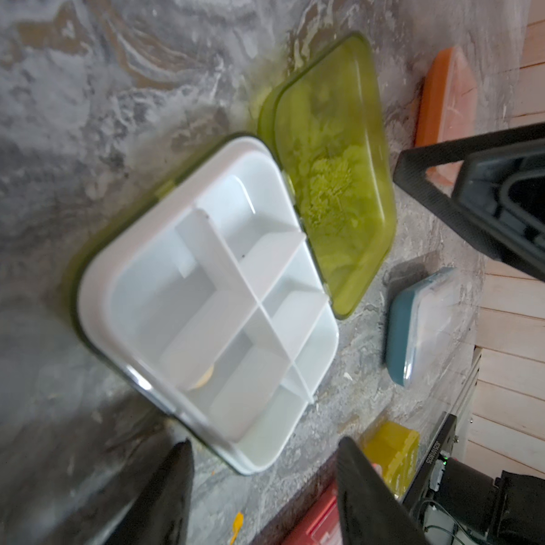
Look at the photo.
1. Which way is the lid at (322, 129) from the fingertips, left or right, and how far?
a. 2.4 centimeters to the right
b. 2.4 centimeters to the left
a. 2.4 centimeters to the right
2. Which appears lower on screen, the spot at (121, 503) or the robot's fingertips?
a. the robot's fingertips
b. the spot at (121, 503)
b. the spot at (121, 503)
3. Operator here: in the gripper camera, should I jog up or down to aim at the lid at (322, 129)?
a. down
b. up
b. up
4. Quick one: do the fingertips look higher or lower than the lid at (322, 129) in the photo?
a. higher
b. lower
b. lower
